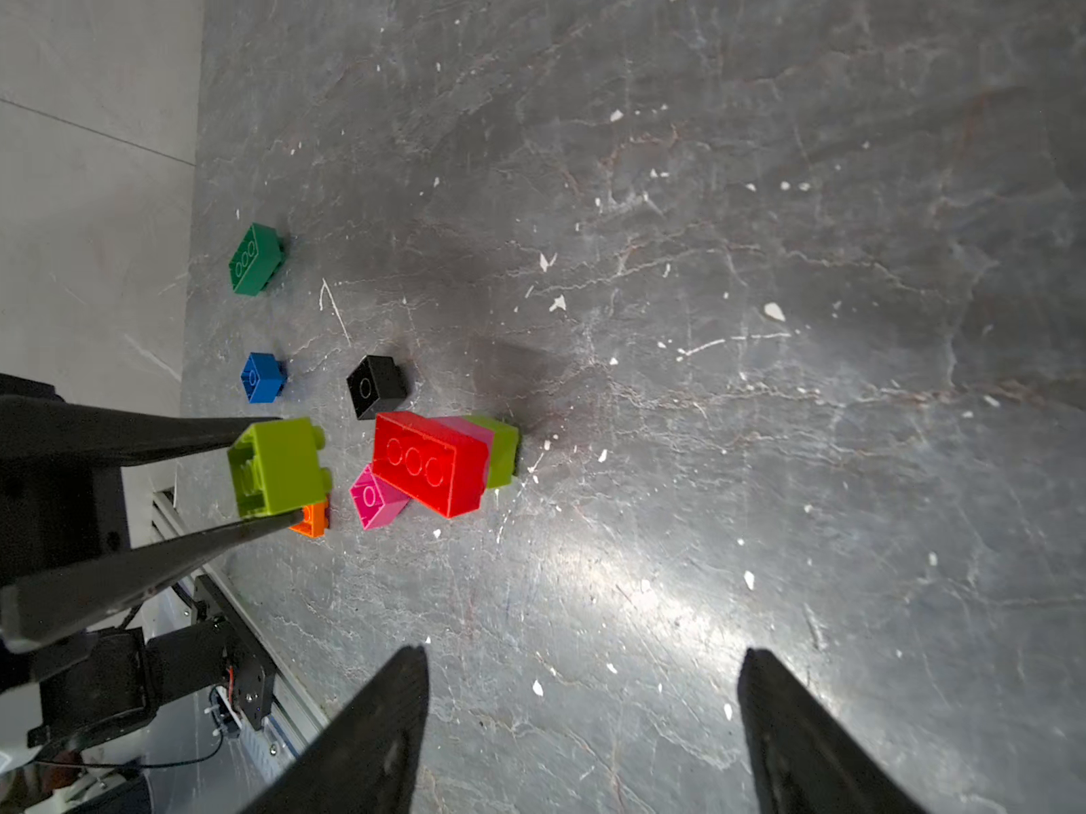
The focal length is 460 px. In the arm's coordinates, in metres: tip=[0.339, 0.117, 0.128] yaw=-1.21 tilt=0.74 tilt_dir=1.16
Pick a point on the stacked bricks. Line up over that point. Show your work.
Stacked bricks: pixel (429, 463)
Going straight down, the gripper lands at: (748, 541)
Gap right in the picture ≈ -0.133 m
Gap up in the picture ≈ 0.028 m
Picture right, in the arm's axes = (cos(yaw), sin(yaw)) = (cos(-1.21), sin(-1.21)) = (0.353, -0.936)
Picture up, in the arm's axes = (-sin(yaw), cos(yaw)) = (0.936, 0.353)
Move = gap right · picture right + gap up · picture up = -0.133 · (0.353, -0.936) + 0.028 · (0.936, 0.353) = (-0.021, 0.134) m
New position = tip + move = (0.339, 0.117) + (-0.021, 0.134) = (0.318, 0.251) m
Length of the move = √((-0.021)² + 0.134²) = 0.136 m
Lined up already (within 0.02 m)? 0.136 ≥ 0.02, so no
